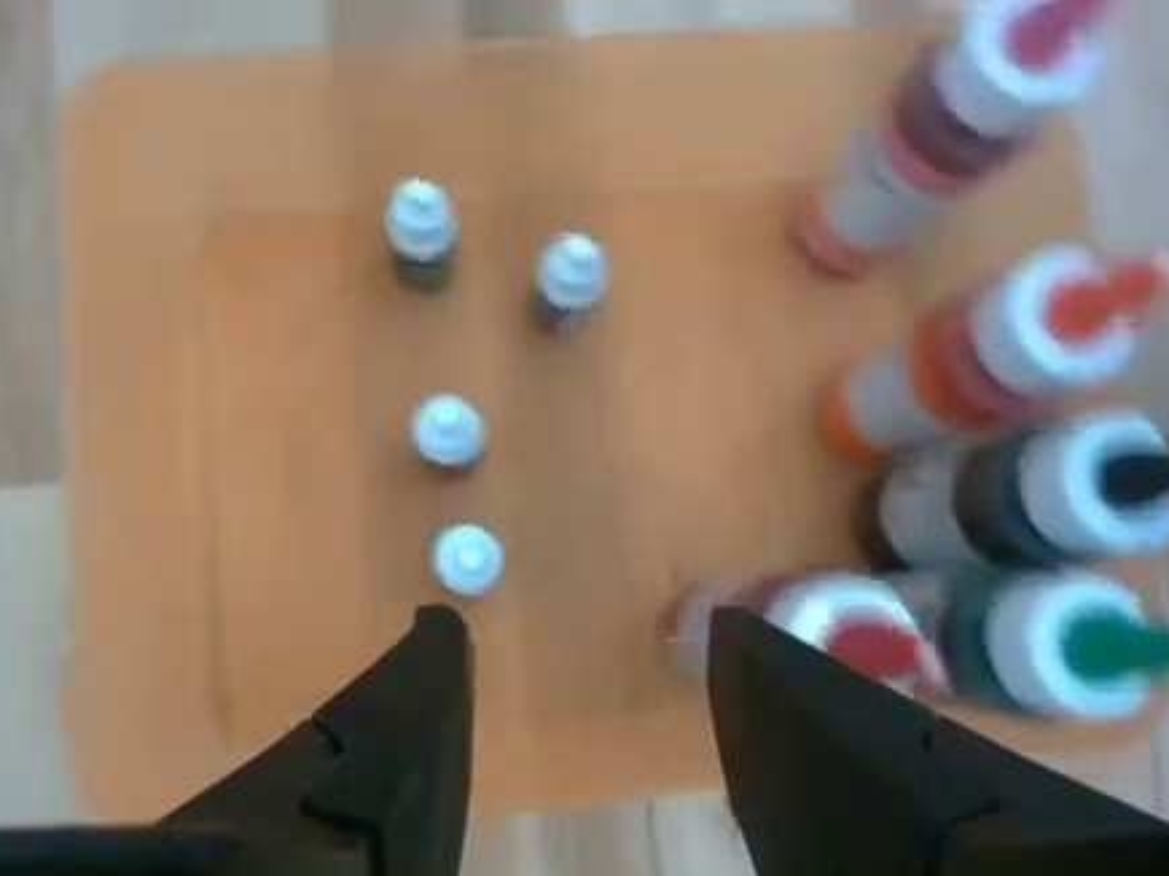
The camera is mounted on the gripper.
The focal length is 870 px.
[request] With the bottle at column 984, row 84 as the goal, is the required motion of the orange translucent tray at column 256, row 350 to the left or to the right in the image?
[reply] right
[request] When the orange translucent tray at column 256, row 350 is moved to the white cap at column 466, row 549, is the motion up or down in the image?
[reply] down
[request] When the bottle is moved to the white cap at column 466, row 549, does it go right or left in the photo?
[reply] left
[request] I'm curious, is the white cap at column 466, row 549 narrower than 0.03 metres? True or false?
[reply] true
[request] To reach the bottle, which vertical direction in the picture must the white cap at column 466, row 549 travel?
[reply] up
